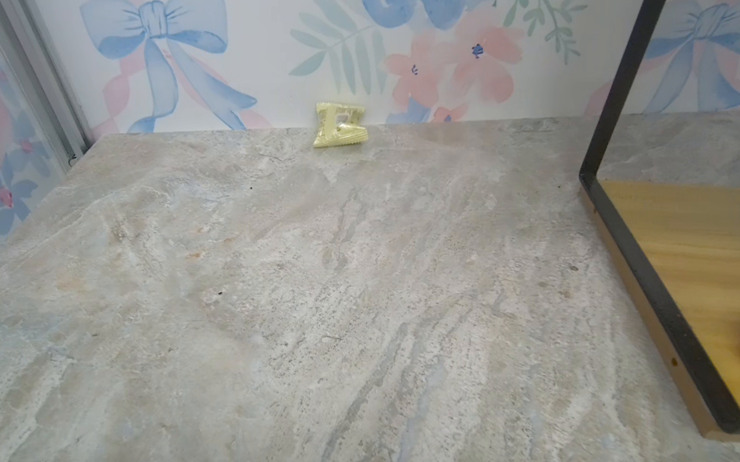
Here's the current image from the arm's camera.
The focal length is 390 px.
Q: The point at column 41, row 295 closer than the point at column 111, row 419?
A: Nope.
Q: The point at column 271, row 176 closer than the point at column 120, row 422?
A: Nope.
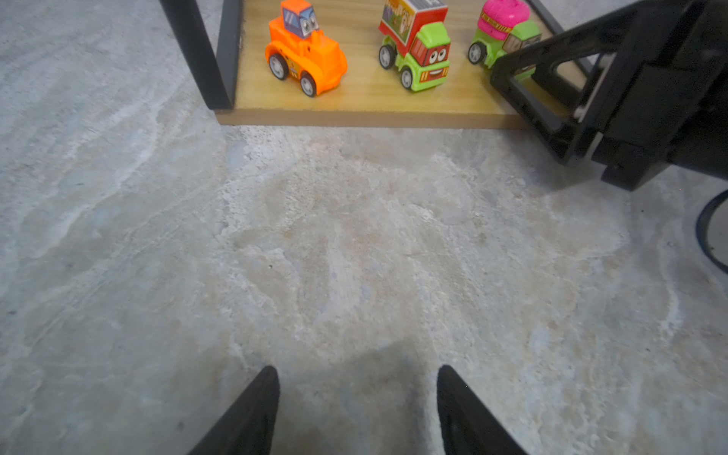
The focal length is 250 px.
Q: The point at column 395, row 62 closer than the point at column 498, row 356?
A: Nope.
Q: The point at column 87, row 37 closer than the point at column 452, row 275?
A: Nope.
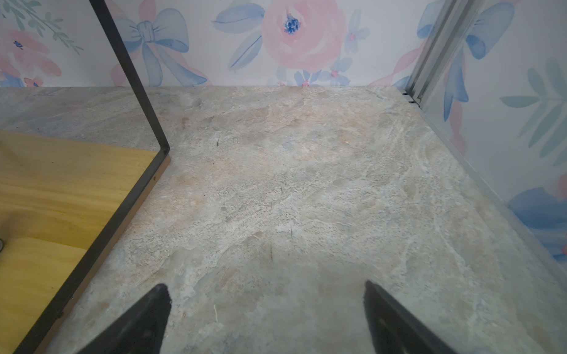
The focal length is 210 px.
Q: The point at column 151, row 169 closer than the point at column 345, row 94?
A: Yep.
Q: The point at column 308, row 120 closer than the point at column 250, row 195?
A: Nope.
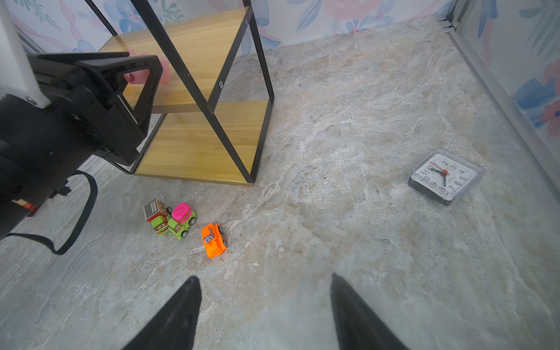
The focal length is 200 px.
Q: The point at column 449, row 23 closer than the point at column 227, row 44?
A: Nope.
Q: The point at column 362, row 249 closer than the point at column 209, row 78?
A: Nope.
